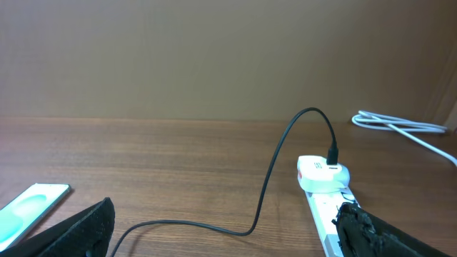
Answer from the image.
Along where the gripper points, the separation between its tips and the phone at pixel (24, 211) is 17.5 cm.
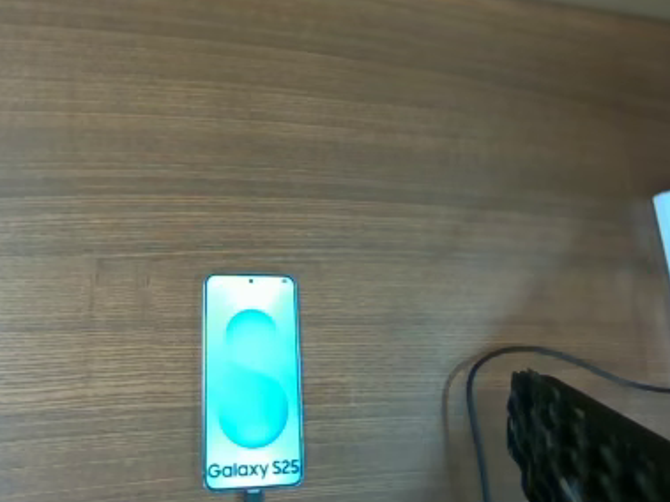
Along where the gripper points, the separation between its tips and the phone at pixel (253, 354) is 24.9 cm.
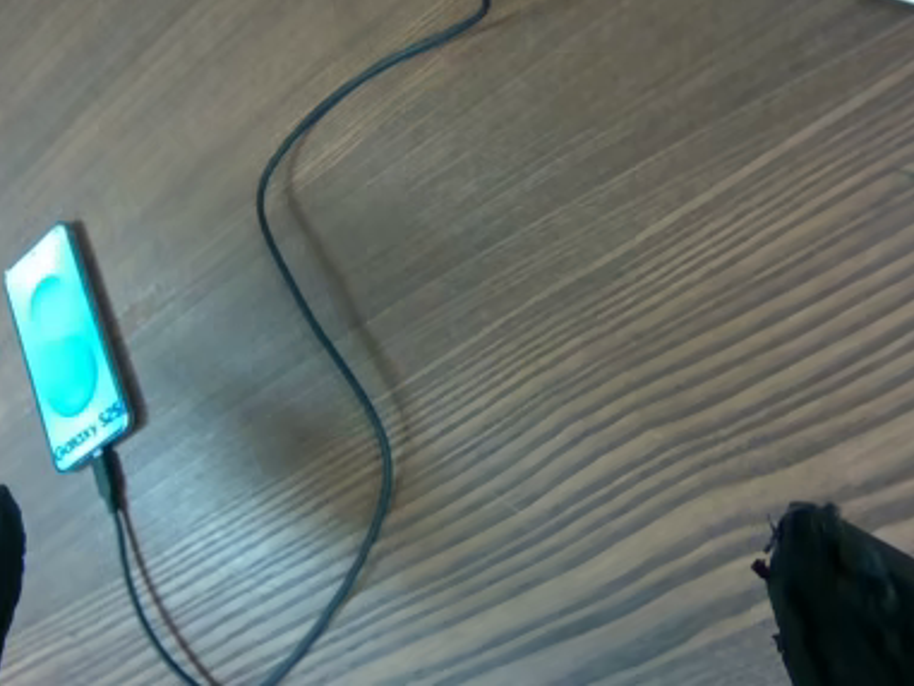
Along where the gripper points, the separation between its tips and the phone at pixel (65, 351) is 33.4 cm.
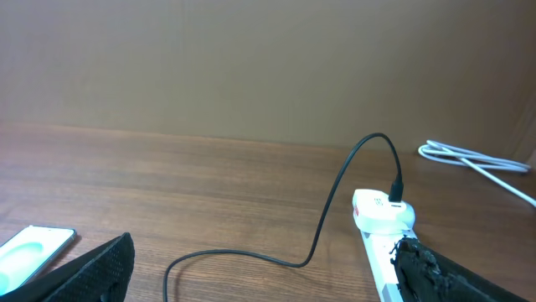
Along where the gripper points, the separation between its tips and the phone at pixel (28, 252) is 15.7 cm.
